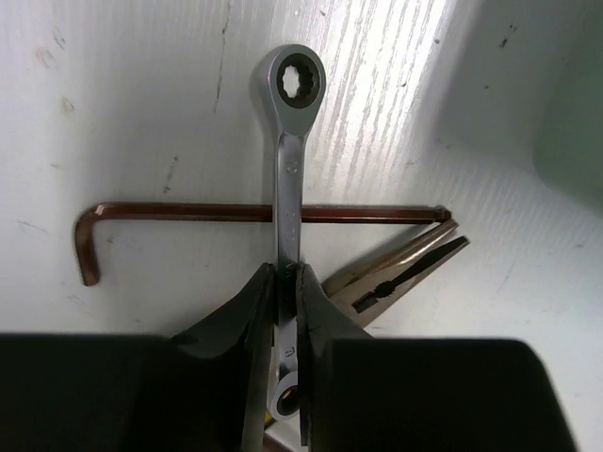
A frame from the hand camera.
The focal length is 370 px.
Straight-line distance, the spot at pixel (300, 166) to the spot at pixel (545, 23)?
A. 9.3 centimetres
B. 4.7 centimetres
A. 9.3 centimetres
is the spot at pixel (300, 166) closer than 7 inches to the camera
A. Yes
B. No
A. Yes
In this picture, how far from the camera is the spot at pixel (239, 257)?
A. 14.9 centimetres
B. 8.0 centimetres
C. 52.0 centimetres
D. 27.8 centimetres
A. 14.9 centimetres
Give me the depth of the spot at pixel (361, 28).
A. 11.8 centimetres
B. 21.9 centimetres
A. 11.8 centimetres
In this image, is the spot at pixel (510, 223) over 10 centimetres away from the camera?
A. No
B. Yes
B. Yes
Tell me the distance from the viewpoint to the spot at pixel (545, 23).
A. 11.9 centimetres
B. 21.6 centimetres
A. 11.9 centimetres
